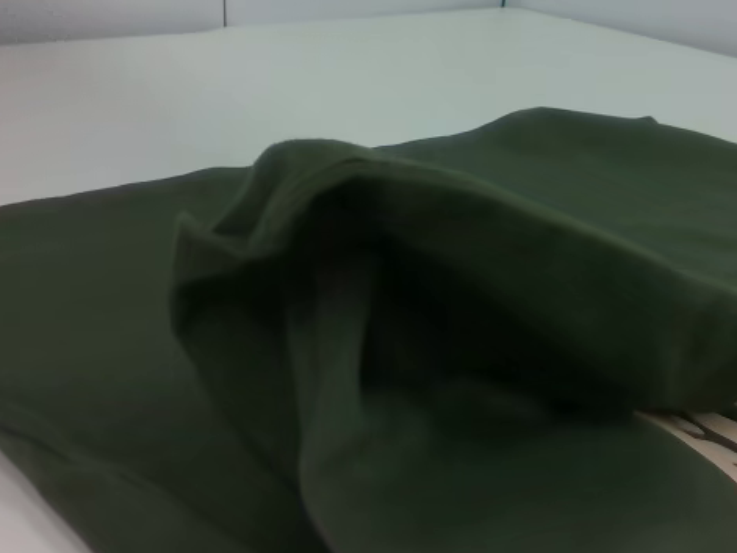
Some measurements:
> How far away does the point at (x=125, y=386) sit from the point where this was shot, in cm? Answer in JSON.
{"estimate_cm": 34.3}
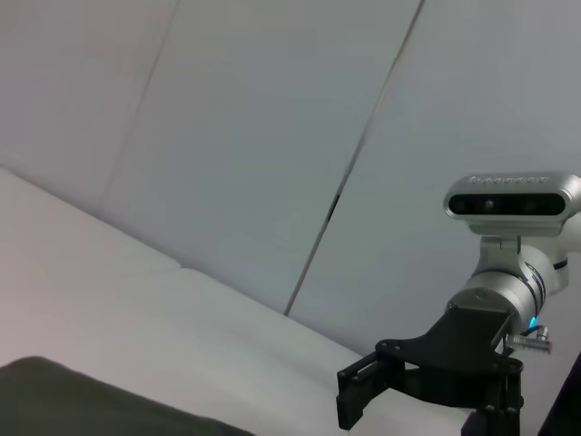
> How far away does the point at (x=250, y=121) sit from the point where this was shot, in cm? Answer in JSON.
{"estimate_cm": 89.6}
